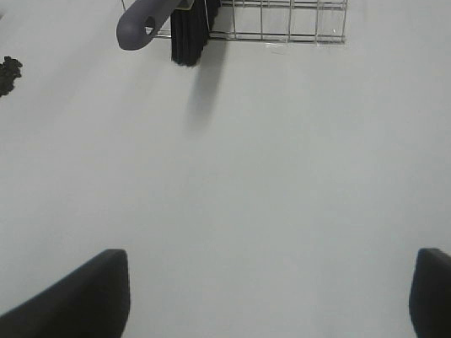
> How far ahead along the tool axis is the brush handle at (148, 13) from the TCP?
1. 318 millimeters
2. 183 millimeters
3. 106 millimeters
1
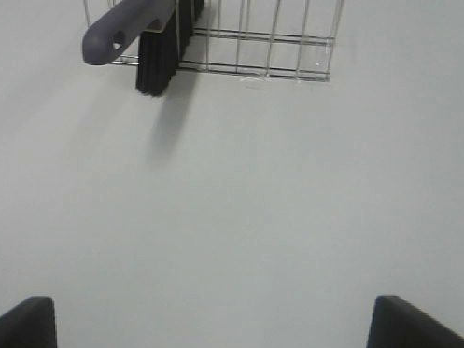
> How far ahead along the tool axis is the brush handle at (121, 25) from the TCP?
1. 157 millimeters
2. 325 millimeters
2
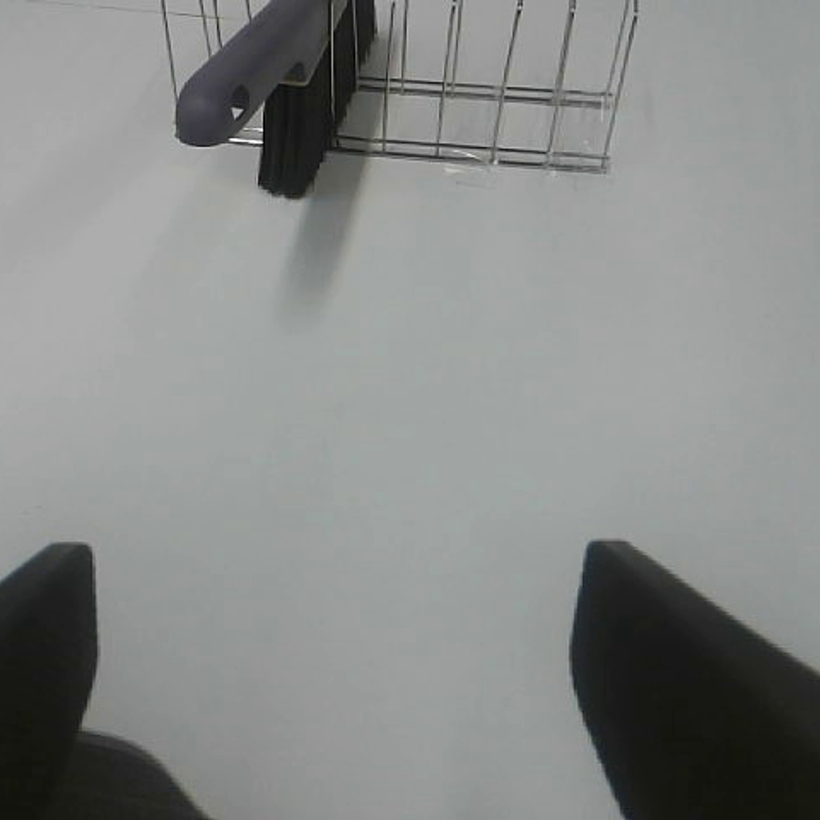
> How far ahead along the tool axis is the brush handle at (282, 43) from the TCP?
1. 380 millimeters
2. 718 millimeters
1
